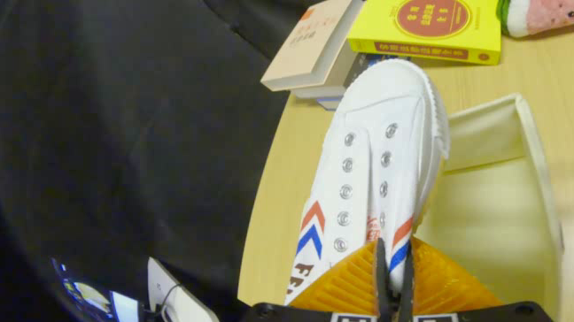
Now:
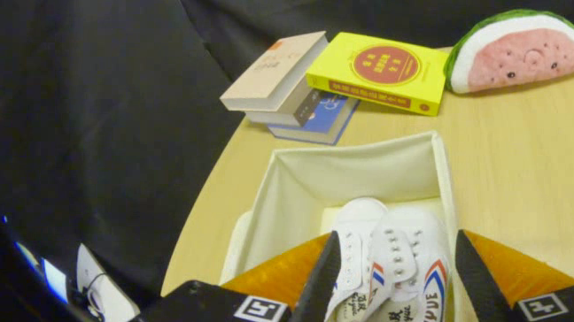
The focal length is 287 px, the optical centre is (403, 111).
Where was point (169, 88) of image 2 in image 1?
[205, 80]
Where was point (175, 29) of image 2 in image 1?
[196, 21]
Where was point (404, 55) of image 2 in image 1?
[450, 3]
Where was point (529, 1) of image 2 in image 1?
out of view
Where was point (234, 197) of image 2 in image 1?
[296, 181]
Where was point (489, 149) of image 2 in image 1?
[563, 98]
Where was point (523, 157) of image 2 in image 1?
out of view
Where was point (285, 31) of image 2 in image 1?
out of view
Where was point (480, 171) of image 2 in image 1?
[558, 123]
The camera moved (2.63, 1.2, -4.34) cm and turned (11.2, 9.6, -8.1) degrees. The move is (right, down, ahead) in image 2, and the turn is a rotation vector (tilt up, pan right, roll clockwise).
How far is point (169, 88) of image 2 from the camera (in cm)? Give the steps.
Same point in image 1: (205, 80)
Lens distortion: too large to triangulate
Estimated depth ≈ 66.6 cm
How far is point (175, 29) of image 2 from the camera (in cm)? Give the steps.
Same point in image 1: (196, 21)
Lens distortion: too large to triangulate
Estimated depth ≈ 66.2 cm
